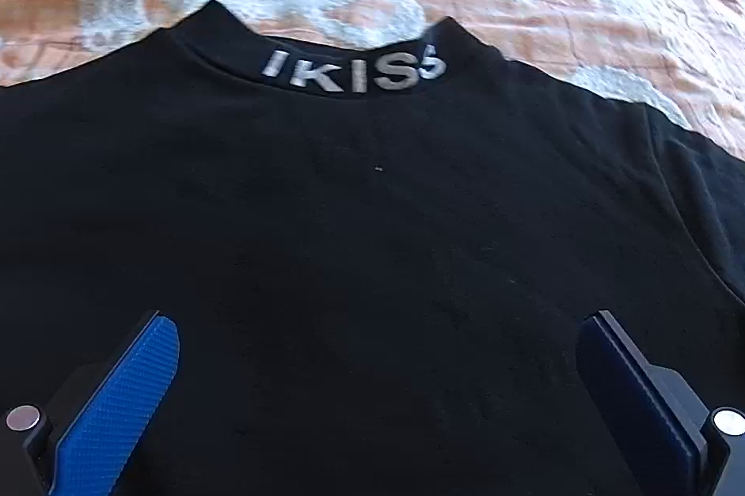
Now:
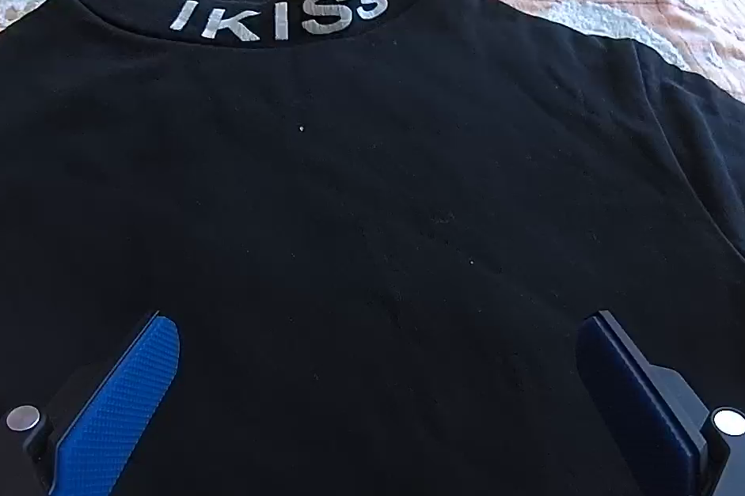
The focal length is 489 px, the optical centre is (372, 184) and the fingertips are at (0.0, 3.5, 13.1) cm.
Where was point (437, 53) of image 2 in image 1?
[485, 112]
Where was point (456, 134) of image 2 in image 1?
[500, 180]
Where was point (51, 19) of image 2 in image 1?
[155, 55]
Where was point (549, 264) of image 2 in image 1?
[571, 287]
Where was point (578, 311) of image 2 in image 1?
[582, 315]
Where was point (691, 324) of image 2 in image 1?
[683, 341]
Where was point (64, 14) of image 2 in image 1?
[168, 53]
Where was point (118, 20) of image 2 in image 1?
[217, 62]
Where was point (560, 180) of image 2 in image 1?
[581, 221]
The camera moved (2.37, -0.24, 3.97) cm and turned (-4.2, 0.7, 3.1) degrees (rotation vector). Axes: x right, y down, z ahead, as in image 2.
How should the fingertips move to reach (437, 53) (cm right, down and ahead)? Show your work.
Match in image 1: (485, 112)
Lens distortion: small
Corrected for the turn = (485, 112) rotated by (4.2, -0.7, -3.1) degrees = (475, 69)
Disparity in x = 475 - 437 = 38 px
Pixels from centre = 475 - 372 = 103 px
Depth = (focal length * move right - pixels from centre * move ahead) / disparity = (489 * 2.37 - 103 * 3.97) / 38 = (1158.93 - 408.91) / 38 = 750.02 / 38 = 19.7 cm
Right of the camera: about 2.7 cm
Down from the camera: about -5.5 cm
Offset = (right, down, depth) - fingertips = (2.7, -5.5, 19.7) - (0.0, 3.5, 13.1) = (2.7, -9.0, 6.6) cm
Would the fingertips close on that exact spot? no
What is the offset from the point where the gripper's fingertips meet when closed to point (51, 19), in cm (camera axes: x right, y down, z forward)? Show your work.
Match in image 1: (155, 55)
Lens distortion: too large to triangulate
Depth by eye: about 16.3 cm
Right of the camera: about -13.4 cm
Down from the camera: about -6.9 cm
Offset = (right, down, depth) - fingertips = (-13.4, -6.9, 16.3) - (0.0, 3.5, 13.1) = (-13.4, -10.4, 3.2) cm
Would the fingertips close on that exact spot? no
